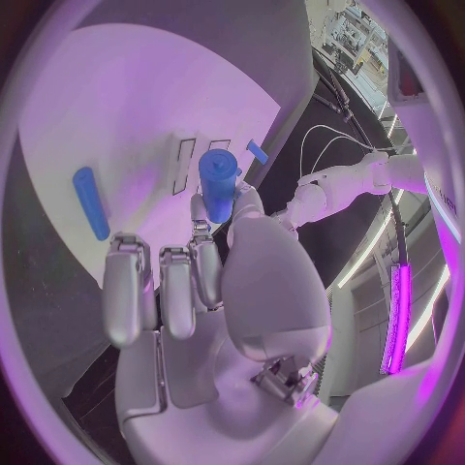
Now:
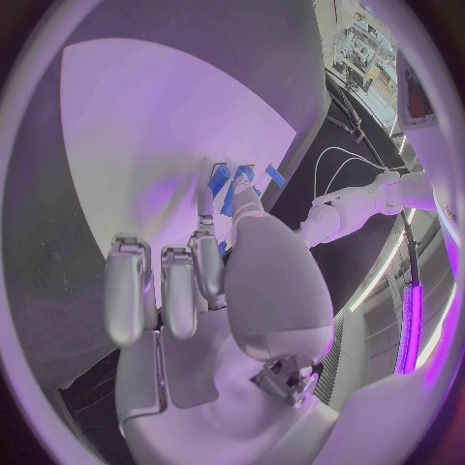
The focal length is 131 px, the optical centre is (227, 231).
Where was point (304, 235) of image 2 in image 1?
[290, 216]
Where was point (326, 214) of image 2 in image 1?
[313, 193]
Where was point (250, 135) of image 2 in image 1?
[226, 107]
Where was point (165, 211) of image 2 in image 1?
[133, 199]
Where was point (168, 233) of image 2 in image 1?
[140, 223]
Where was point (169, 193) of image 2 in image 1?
[134, 179]
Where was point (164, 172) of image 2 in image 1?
[125, 157]
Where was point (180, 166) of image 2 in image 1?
[144, 147]
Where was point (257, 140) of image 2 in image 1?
[235, 114]
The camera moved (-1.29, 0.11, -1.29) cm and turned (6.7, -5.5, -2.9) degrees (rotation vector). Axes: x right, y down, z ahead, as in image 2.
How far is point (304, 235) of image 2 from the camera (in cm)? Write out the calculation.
Same point in image 1: (290, 216)
Lens distortion: too large to triangulate
Depth by eye ≈ 34.8 cm
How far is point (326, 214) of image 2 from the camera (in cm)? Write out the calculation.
Same point in image 1: (313, 193)
Lens distortion: too large to triangulate
Depth by eye ≈ 31.0 cm
